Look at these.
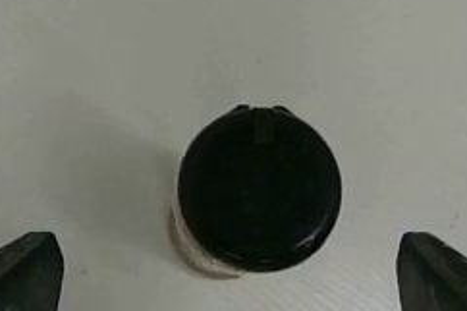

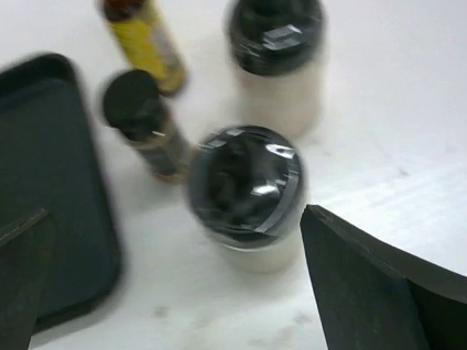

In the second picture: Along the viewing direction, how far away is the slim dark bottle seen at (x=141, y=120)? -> It's roughly 25.7 centimeters from the lens.
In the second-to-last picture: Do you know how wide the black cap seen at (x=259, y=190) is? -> Approximately 4.1 centimeters.
